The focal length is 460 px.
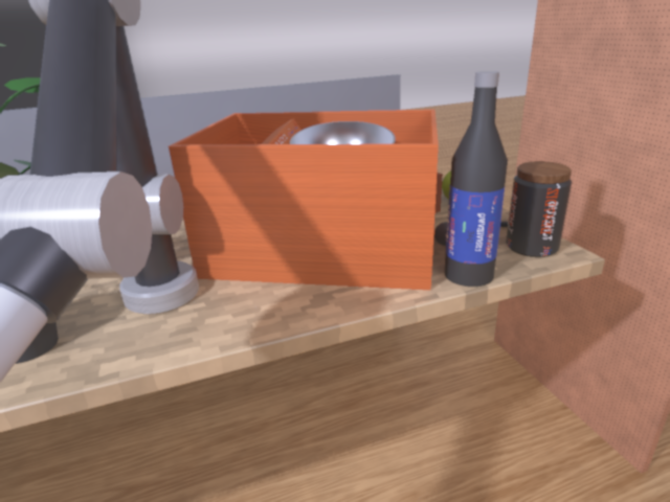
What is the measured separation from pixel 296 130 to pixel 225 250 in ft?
0.801

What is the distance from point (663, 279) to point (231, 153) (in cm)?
90.5

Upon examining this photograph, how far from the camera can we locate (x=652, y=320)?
100.4cm

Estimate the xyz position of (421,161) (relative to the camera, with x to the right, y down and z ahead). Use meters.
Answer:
(0.114, -0.118, 0.613)

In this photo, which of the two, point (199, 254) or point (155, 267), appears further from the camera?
point (199, 254)

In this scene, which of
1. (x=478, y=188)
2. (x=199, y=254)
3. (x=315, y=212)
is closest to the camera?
(x=478, y=188)

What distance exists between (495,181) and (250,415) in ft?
3.335

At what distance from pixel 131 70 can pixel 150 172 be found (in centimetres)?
12.7

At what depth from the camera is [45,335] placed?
59.5cm

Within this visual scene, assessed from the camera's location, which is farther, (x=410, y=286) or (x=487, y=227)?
(x=410, y=286)

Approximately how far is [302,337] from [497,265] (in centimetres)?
35.3

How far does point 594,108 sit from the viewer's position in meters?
1.040

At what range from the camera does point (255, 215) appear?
693 mm

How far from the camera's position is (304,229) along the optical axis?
68.9 cm

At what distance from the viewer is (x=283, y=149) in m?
0.639

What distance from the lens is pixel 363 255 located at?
0.691 m

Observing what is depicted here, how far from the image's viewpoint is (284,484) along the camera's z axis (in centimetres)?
112.9

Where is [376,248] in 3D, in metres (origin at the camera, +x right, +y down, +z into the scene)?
(0.061, -0.004, 0.682)

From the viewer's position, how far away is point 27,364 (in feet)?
1.920

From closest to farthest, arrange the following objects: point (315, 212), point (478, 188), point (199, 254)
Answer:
point (478, 188)
point (315, 212)
point (199, 254)

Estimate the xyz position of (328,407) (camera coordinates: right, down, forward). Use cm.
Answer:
(-2.0, 45.5, 134.9)

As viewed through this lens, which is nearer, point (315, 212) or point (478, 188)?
point (478, 188)

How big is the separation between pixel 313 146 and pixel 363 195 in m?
0.096
